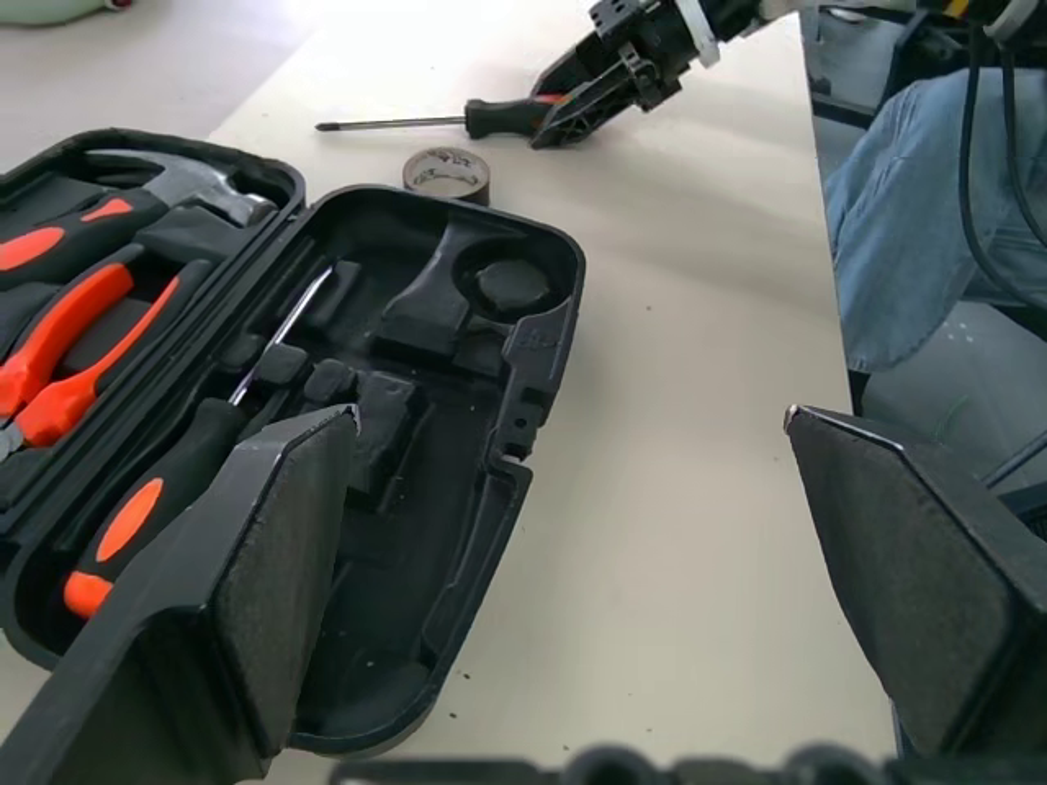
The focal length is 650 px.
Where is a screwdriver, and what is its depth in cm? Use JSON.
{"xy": [485, 118], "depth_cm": 41.7}
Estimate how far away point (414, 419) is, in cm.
25.3
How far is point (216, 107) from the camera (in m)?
0.433
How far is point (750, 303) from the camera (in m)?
0.334
